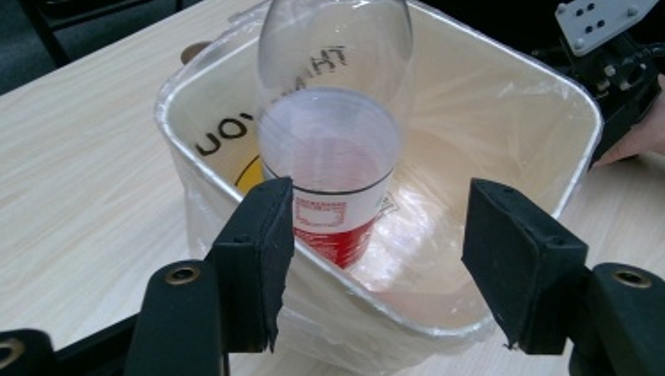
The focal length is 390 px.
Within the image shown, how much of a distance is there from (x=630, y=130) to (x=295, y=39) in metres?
0.297

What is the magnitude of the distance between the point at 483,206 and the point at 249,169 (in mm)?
166

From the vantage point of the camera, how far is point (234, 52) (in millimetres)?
185

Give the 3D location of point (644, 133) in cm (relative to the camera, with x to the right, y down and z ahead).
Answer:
(24.2, -4.2, 28.7)

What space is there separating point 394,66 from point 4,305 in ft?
0.948

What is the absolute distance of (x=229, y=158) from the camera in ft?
0.718

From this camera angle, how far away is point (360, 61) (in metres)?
0.121

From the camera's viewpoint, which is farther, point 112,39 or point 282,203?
point 112,39

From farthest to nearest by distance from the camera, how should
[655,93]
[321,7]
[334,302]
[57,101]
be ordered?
[57,101] → [655,93] → [334,302] → [321,7]

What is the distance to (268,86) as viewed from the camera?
0.137 metres

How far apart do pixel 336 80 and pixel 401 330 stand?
8.2 cm

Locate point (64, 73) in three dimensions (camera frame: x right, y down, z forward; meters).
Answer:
(-0.261, -0.112, 0.385)

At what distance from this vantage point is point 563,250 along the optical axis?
0.069 m

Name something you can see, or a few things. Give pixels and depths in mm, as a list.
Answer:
- bottle (334, 126): 135 mm
- lined bin (524, 93): 203 mm

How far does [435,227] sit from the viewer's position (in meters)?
0.294

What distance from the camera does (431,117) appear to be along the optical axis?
9.98 inches

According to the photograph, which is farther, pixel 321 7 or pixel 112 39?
pixel 112 39

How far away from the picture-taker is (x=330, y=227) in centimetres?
18.1
